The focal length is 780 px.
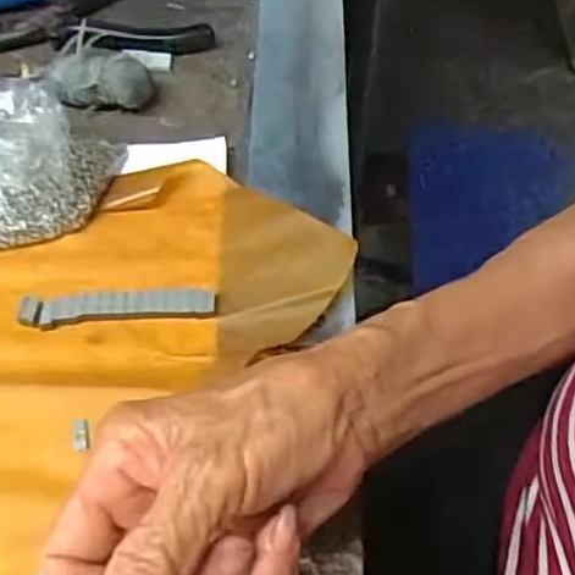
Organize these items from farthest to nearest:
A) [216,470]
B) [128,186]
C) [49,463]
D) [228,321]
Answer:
[128,186] > [228,321] > [49,463] > [216,470]

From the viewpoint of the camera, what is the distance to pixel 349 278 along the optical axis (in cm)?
34.2

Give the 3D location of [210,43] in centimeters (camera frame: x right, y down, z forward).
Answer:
(-4.7, -14.9, 47.5)

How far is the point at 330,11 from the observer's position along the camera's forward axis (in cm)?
47.7

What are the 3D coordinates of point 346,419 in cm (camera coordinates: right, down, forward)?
(1.9, 4.1, 24.8)

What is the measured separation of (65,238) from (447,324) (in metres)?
0.196

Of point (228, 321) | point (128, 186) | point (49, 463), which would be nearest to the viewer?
point (49, 463)

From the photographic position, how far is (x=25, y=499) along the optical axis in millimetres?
292

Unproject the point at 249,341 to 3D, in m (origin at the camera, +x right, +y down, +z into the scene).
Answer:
(-0.016, 0.023, 0.337)

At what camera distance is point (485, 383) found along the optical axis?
0.300 metres

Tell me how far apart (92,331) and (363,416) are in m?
0.145

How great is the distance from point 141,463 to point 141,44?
0.303 meters

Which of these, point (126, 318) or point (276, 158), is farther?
point (276, 158)

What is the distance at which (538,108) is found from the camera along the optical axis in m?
1.608

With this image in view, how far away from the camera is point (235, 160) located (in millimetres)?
423

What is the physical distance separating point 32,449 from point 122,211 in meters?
0.135

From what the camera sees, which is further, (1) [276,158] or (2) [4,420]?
(1) [276,158]

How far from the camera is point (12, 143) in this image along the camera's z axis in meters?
0.357

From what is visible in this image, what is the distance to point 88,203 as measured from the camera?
38.3 centimetres

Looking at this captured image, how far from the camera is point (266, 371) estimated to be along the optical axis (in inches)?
9.71

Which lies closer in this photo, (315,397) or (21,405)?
(315,397)

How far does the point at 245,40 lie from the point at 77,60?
10.6cm

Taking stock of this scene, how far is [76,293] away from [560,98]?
1.473 meters
